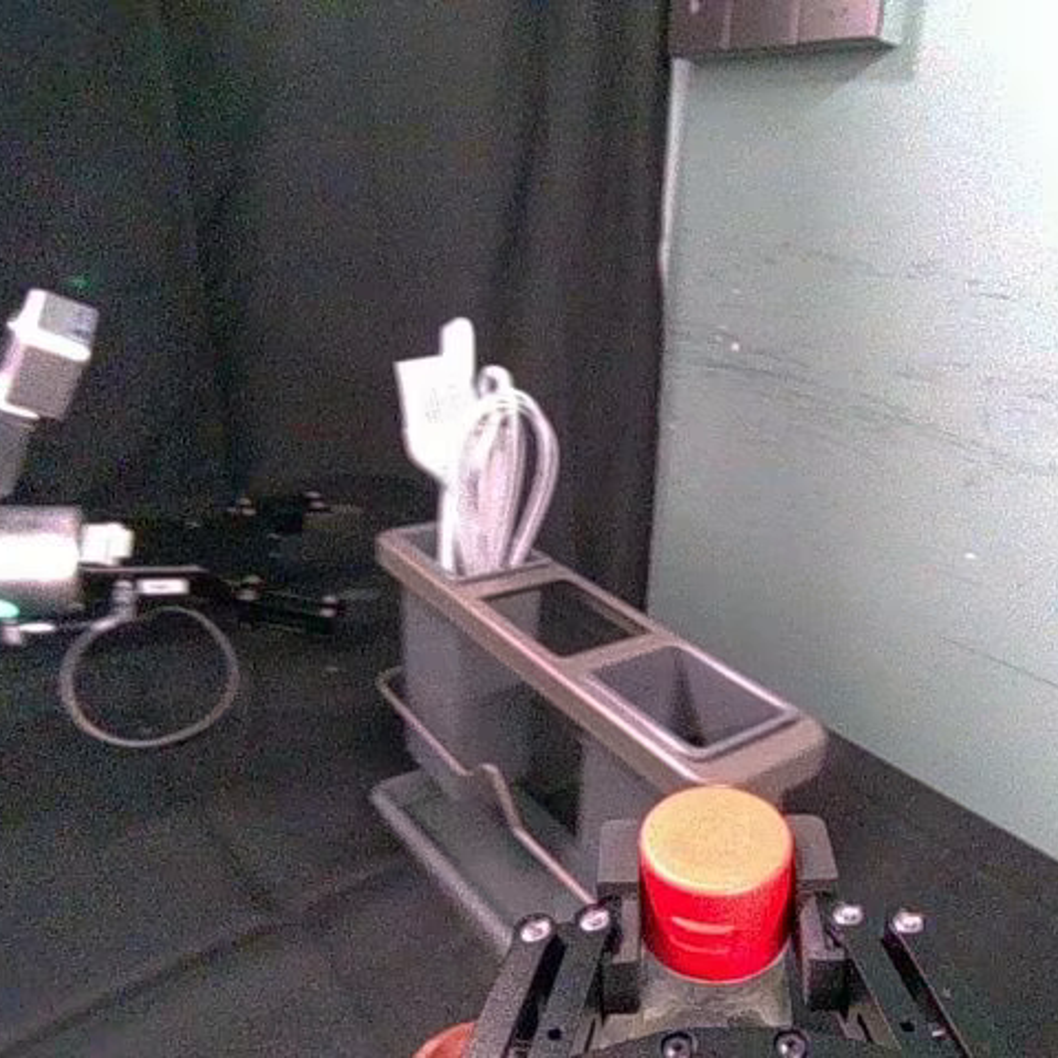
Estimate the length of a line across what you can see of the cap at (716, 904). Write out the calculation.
Physical size ~ 3.0 cm
Edge pixels: (716, 787), (716, 979)
Size in pixels = 979 - 787 = 192 px
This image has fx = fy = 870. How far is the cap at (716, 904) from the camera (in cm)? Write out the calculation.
Distance = focal length * physical size / size in pixels = 870 * 3.0 / 192 = 13.6 cm
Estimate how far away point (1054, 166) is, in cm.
69.9
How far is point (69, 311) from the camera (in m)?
0.378
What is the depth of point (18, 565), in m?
0.429
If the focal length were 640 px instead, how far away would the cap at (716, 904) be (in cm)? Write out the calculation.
Distance = focal length * physical size / size in pixels = 640 * 3.0 / 192 = 10.0 cm
